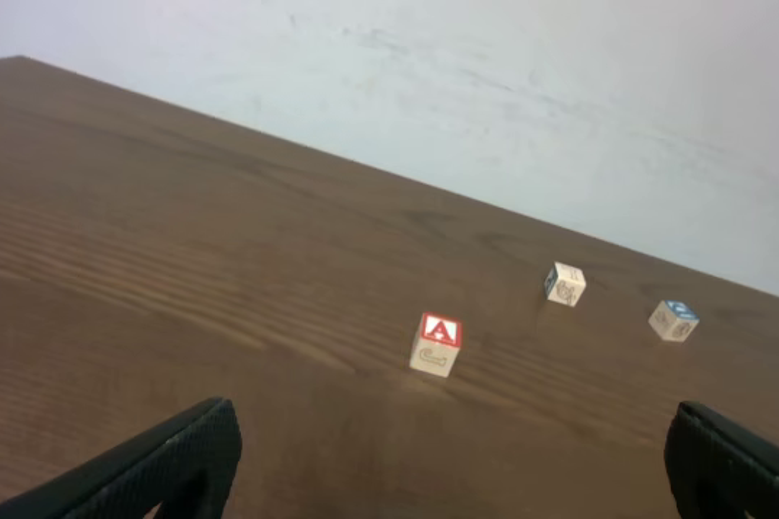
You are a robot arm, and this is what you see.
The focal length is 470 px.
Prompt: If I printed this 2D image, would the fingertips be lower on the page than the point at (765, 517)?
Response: No.

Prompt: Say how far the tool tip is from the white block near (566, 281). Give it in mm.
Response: About 380 mm.

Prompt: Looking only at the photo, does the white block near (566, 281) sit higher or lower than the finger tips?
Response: Higher.

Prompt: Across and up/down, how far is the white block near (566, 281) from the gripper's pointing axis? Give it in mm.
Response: Right by 113 mm and down by 149 mm.

